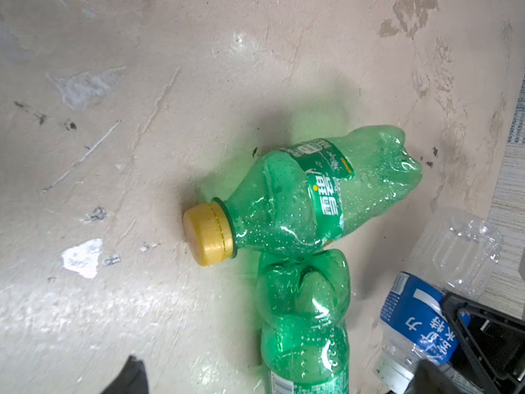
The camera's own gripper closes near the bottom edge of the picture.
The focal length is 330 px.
Question: what in-plane offset gets the end effector aligned with the green bottle at (316, 187) in the wrist cam view
Round it.
Answer: 2cm to the right, then 1cm up

Question: what in-plane offset gets the end effector aligned with the barcode at (283, 387) in the wrist cam view
Round it.
Answer: 0cm to the right, then 11cm down

Question: How far must the jaws travel forward to reach the level of the green bottle at (316, 187)? Round it.
Answer: 10cm

Question: How far does the arm still need to advance before the fingertips are even with the barcode at (283, 387)? Round it.
Answer: 7cm

